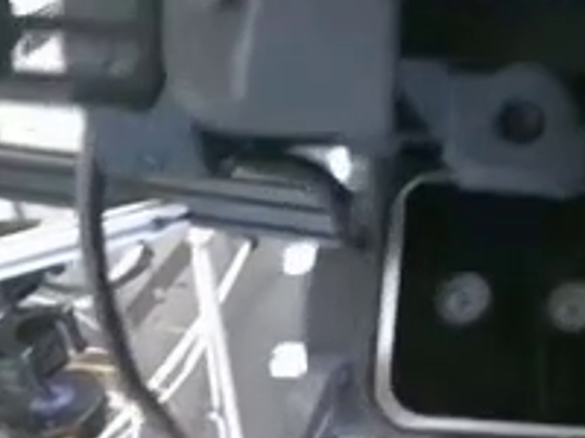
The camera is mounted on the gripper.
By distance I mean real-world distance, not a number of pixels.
The spot at pixel (516, 340) and the spot at pixel (255, 322) are 154.6 inches apart.
Looking through the camera, the spot at pixel (396, 313) is about 5.6 inches away.
Comparing the spot at pixel (247, 316) with the spot at pixel (451, 141), the nearer to the camera is the spot at pixel (451, 141).
Looking through the camera, the spot at pixel (516, 340) is about 5.5 inches away.
